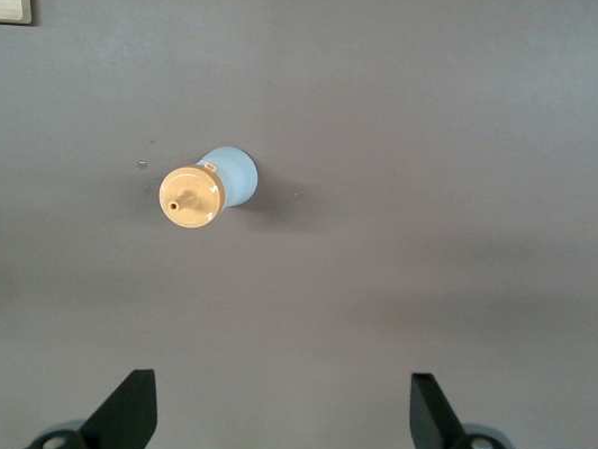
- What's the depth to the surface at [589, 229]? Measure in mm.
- 520 mm
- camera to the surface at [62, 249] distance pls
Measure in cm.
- 56.3 cm
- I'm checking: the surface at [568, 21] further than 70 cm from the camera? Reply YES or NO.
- NO
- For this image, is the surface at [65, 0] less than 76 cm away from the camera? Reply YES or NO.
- YES
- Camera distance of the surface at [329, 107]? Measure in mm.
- 505 mm
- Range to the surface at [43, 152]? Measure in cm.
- 53.6 cm
